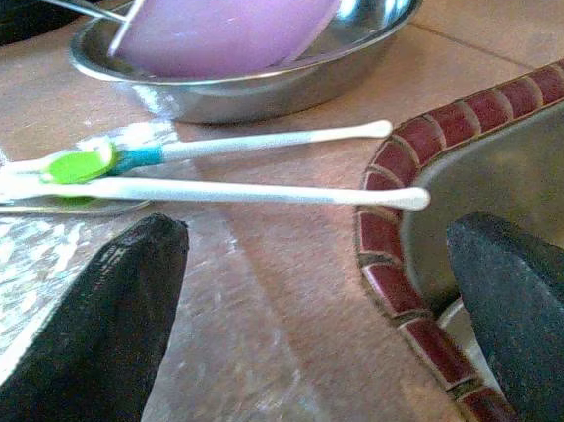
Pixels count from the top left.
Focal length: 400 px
Looking at the point at (x=172, y=12) and the point at (x=206, y=374), the one further back is the point at (x=172, y=12).
The point at (x=71, y=136) lies at roughly 192 mm from the camera.
As the crow flies, the point at (x=206, y=374) to the point at (x=482, y=295) is 66 mm.
